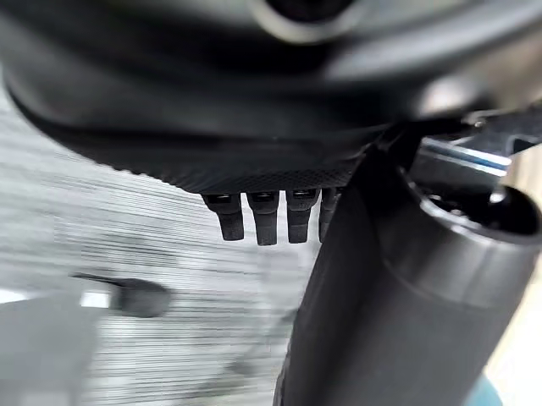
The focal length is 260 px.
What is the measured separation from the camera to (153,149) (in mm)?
60

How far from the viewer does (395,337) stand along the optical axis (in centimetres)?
5.1

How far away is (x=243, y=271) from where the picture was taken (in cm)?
60.3

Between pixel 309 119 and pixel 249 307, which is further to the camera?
pixel 249 307

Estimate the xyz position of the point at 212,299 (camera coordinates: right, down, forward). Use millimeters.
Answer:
(-158, 193, 576)

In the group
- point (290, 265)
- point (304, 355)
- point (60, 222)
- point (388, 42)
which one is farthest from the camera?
point (290, 265)

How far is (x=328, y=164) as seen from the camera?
0.244ft

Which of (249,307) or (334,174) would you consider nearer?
(334,174)

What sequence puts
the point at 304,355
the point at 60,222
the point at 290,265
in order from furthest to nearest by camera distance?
the point at 290,265
the point at 60,222
the point at 304,355

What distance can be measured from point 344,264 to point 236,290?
1.900 ft

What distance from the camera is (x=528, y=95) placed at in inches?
1.98

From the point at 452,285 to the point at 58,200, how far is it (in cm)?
60.0

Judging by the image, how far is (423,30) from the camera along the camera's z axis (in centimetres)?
4.5

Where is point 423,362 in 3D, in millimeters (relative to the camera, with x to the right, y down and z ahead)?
(28, 30, 51)

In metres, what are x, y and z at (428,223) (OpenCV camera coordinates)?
(0.025, 0.002, 0.044)

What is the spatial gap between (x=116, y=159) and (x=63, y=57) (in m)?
0.024

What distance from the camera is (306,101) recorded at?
0.053 meters

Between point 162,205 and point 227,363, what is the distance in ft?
1.278

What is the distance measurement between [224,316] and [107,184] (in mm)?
368

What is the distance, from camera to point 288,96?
5.3 centimetres

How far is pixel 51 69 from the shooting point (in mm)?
46

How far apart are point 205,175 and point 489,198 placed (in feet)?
0.242

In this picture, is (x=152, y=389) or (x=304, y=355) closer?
(x=304, y=355)
